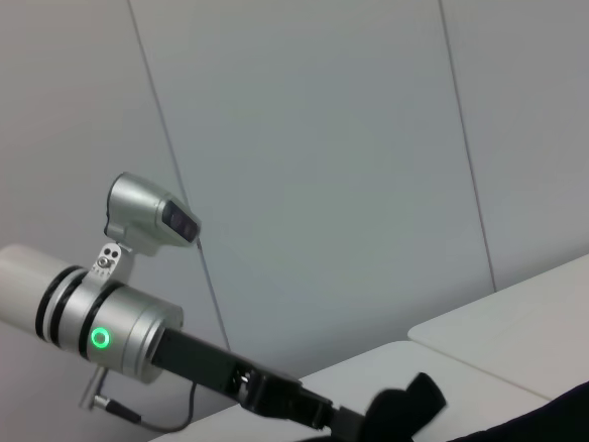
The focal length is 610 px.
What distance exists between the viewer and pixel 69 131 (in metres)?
0.706

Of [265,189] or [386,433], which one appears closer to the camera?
[386,433]

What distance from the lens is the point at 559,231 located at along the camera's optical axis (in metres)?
0.941

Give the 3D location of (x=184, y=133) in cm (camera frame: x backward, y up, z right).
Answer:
(-74.8, 10.7, -13.5)

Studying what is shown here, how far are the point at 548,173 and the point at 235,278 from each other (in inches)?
19.42

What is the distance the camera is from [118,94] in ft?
2.354

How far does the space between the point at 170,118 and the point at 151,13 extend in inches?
4.77

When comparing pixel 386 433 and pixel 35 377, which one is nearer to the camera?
pixel 386 433

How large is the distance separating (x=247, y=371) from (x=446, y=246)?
532mm

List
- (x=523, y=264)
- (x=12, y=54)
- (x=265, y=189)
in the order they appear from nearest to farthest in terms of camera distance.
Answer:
(x=12, y=54) < (x=265, y=189) < (x=523, y=264)

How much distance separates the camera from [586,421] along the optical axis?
52.1 centimetres

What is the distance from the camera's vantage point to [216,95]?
2.473 feet

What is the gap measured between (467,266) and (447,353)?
0.208 metres

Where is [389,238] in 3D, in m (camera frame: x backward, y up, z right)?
(-0.854, -0.025, 0.133)

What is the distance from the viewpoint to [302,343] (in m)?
0.834

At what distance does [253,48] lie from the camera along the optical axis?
0.761m

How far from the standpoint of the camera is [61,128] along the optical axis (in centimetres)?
70.3

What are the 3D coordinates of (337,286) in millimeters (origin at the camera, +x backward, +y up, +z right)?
(-839, -90, 59)

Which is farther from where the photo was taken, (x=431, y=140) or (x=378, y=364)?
(x=431, y=140)

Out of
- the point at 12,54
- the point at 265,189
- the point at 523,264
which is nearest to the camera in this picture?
the point at 12,54

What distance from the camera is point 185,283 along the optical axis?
30.47 inches

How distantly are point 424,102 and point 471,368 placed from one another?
366 mm

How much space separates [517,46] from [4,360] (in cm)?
78.3
